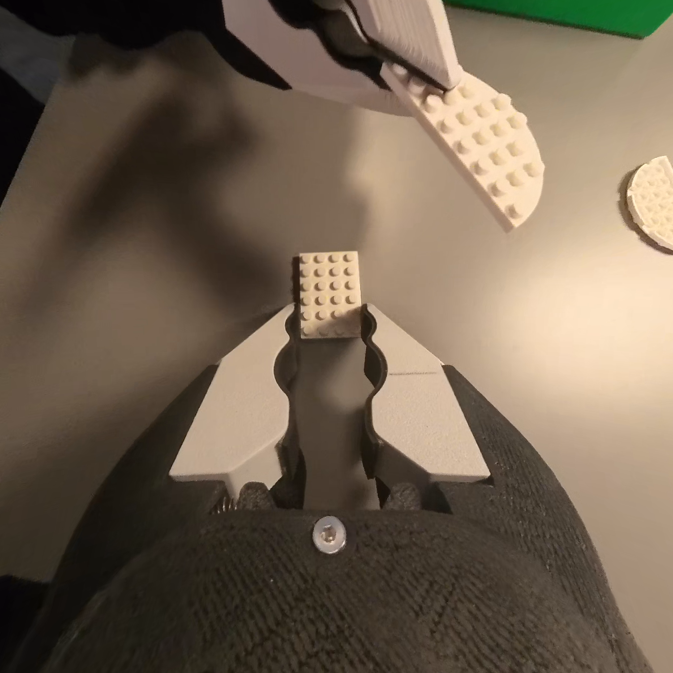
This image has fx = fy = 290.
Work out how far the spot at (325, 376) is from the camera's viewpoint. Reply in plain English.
I'd estimate 0.149 m.
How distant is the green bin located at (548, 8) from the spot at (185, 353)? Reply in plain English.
About 0.322 m apart.
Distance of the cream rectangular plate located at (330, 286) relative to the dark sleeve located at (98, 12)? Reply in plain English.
Straight line: 0.227 m.
